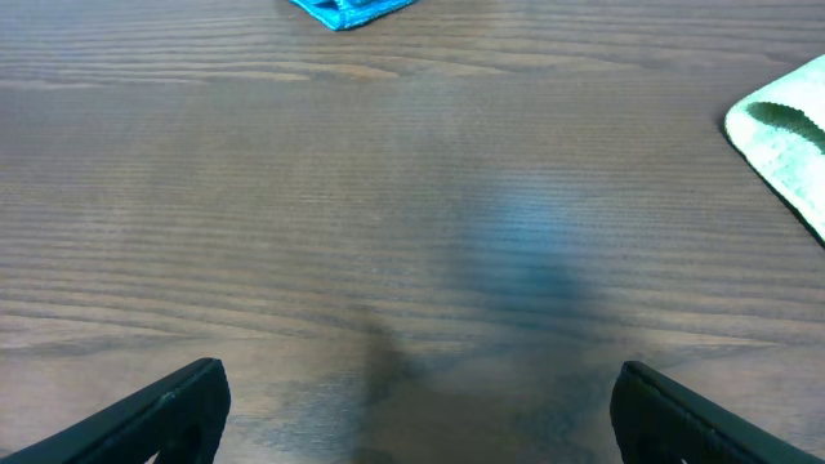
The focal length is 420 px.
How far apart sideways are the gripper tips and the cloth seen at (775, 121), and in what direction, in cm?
19.6 cm right
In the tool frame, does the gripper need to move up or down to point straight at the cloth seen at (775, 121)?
up
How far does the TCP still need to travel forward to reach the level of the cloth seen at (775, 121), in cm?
15.9 cm
